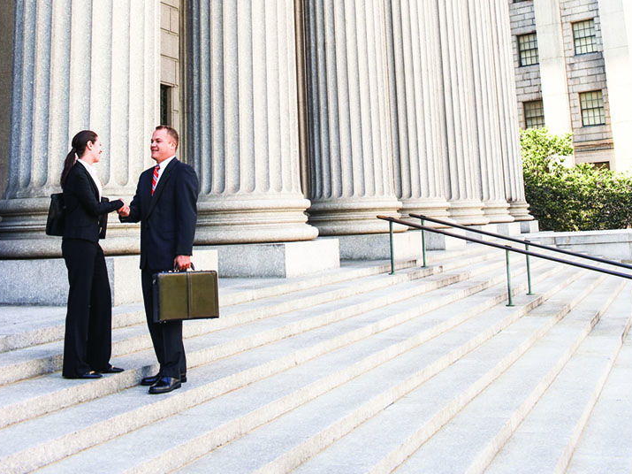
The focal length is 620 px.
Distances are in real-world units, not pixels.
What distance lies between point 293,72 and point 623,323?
23.4 ft

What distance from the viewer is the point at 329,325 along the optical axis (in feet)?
25.3

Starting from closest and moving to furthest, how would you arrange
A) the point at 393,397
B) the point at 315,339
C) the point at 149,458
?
the point at 149,458 → the point at 393,397 → the point at 315,339

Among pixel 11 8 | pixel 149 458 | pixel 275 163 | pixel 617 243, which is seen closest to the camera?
pixel 149 458

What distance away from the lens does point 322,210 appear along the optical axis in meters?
13.9

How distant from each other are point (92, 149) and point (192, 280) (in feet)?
4.89

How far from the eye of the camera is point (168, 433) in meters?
4.07

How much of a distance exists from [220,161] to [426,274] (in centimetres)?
454

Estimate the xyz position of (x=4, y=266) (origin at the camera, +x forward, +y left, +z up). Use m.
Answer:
(7.47, 3.75, -0.36)

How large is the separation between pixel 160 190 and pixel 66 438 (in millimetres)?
2046

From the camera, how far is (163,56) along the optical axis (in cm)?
1755

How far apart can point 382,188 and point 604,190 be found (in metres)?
22.8

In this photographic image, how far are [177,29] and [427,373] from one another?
1490cm

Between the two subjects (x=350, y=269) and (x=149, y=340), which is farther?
(x=350, y=269)

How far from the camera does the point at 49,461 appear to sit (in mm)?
3595

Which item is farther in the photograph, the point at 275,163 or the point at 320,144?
the point at 320,144

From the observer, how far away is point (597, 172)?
33.9 meters

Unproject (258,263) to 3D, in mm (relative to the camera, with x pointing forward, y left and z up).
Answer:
(10324, 958, -450)

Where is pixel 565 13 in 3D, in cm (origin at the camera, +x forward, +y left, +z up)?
(4228, -1706, 1527)

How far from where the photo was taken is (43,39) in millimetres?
7606

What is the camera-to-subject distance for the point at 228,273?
10513 mm

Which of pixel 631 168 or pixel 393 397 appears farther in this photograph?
pixel 631 168

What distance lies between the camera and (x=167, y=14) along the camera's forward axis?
17672 millimetres
